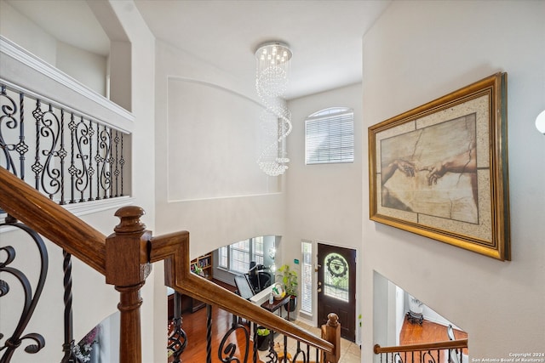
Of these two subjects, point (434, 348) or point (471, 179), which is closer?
point (471, 179)

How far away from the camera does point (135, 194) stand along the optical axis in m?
2.61

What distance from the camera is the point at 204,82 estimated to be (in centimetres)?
393

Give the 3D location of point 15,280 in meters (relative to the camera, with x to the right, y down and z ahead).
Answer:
(-1.42, 0.55, 1.33)

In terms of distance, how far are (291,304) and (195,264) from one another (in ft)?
8.17

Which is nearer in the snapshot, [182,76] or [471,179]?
[471,179]

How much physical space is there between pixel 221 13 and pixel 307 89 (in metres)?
2.78

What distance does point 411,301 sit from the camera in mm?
6145

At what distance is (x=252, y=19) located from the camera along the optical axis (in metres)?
2.90

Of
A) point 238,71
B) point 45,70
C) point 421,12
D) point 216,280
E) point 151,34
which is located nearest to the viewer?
point 45,70

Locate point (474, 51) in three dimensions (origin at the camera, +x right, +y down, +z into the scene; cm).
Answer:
(137, -88, 162)

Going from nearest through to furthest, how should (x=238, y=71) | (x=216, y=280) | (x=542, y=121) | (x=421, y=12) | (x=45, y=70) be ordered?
(x=542, y=121) → (x=45, y=70) → (x=421, y=12) → (x=238, y=71) → (x=216, y=280)

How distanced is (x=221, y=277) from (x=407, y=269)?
707 cm

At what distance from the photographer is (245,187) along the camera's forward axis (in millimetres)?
4855

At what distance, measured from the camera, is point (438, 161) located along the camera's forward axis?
191cm

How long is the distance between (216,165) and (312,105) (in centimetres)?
274

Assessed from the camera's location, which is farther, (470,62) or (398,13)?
(398,13)

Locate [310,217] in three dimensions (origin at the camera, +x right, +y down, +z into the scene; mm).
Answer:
(880, 830, 5555)

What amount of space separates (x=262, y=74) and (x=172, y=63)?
1.40 meters

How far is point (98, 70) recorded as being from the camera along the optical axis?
3.59 metres

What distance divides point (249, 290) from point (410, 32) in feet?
17.1

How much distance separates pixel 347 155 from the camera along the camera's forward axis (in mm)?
5066

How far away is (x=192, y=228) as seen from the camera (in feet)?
11.9
